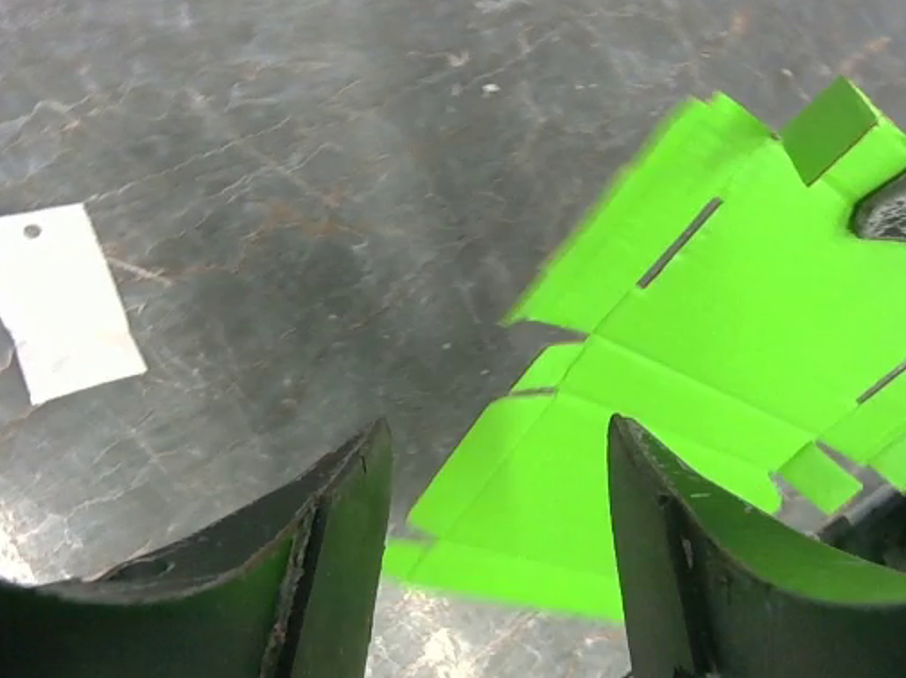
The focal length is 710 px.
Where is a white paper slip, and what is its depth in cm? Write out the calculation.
Pixel: (40, 260)
Opposite edges: (21, 213), (87, 386)
Apparent span = sqrt((87 - 21)^2 + (386 - 213)^2) = 185 px
Real span: about 7.7 cm
Distance = focal length * real span / apparent span = 710 * 7.7 / 185 = 29.6 cm
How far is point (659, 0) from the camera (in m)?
0.483
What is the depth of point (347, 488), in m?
0.107
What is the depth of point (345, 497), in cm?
10.5
